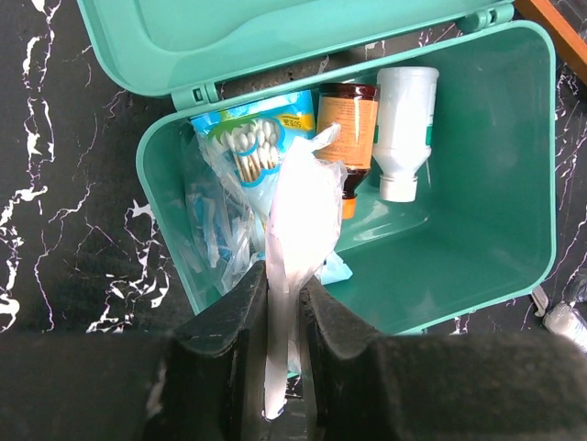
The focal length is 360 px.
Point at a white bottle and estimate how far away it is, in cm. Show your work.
Pixel: (408, 87)
Edges: (400, 202), (408, 67)
Size in pixels = sqrt((408 - 400)**2 + (202 - 67)**2) = 135 px
Real size ~ 9.8 cm
Depth = focal length * real size / size in pixels = 360 * 9.8 / 135 = 26.1 cm
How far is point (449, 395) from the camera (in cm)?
3.0
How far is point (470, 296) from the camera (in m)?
0.229
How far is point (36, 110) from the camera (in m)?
0.254
